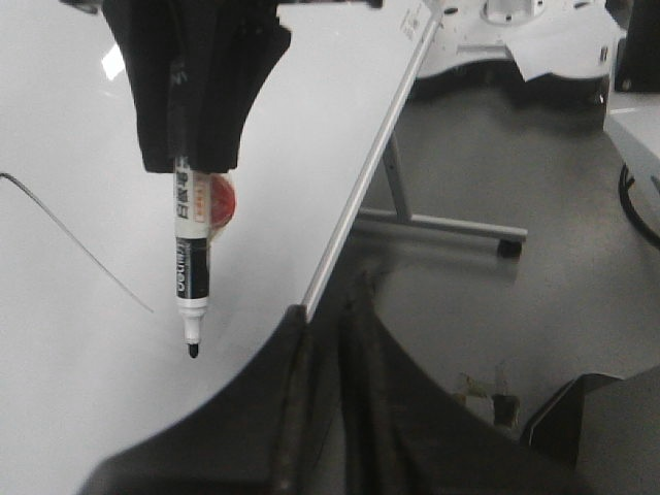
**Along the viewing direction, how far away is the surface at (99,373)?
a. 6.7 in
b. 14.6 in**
b

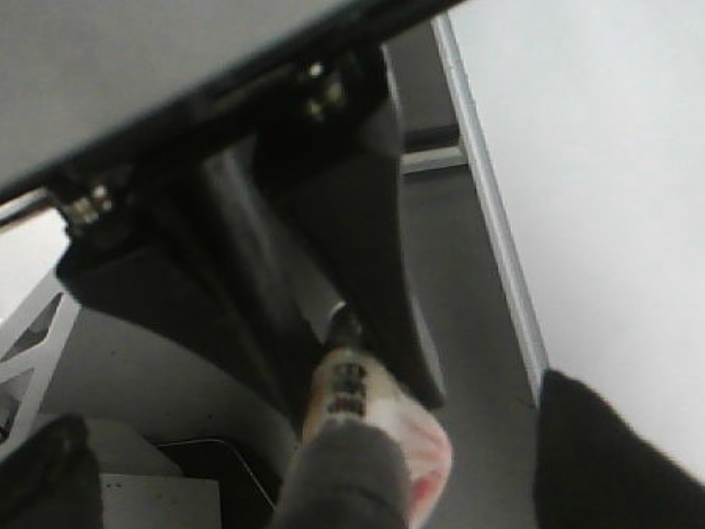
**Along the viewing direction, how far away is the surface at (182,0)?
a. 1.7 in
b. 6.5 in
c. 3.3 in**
c

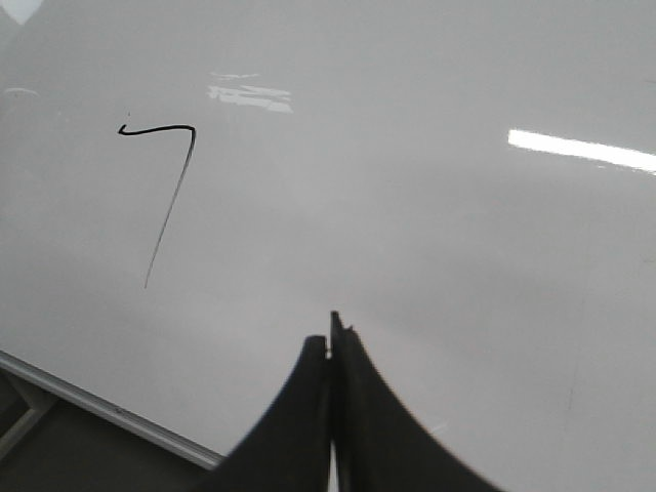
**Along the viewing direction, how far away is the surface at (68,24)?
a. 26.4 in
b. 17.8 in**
b

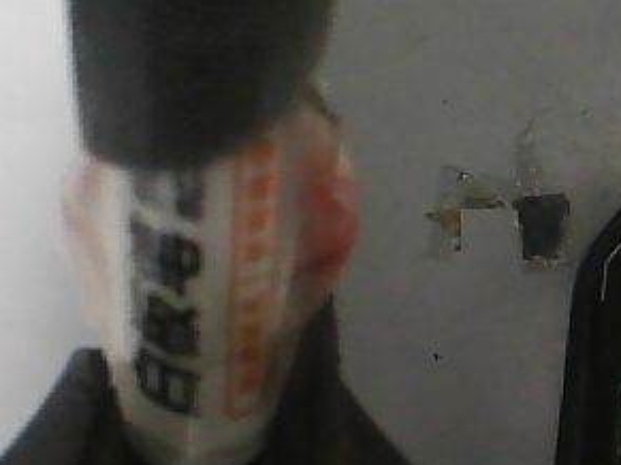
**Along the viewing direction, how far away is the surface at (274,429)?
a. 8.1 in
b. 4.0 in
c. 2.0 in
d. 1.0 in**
b

